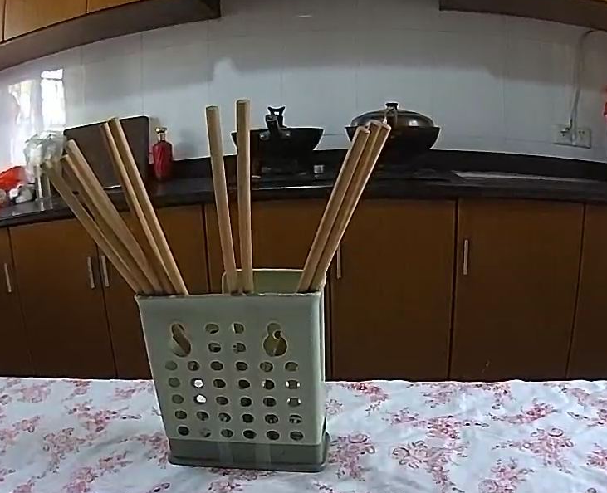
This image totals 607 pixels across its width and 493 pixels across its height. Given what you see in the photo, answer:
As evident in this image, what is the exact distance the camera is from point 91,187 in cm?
29.4

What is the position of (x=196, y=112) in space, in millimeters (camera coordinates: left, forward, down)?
(434, 2026, -559)

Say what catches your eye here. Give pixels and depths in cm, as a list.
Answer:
- chopsticks (139, 210): 32.6 cm

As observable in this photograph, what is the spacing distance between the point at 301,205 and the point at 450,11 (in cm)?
108.1

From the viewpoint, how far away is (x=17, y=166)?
2117mm

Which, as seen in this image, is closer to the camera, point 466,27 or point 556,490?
point 556,490

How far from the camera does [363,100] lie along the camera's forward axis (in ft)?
6.395

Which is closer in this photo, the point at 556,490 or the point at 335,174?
the point at 556,490

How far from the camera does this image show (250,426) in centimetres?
35.6

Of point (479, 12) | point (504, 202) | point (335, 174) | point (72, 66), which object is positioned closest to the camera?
point (504, 202)

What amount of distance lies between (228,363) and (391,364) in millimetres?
1276

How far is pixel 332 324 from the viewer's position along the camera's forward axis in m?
1.541

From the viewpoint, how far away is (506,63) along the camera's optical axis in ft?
6.104

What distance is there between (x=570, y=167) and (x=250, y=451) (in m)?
1.954

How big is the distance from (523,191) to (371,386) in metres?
1.125

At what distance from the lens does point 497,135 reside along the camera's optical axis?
6.272ft

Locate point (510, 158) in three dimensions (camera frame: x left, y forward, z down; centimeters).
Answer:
(-80.3, 191.1, -37.6)

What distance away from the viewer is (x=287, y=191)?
1.484 m
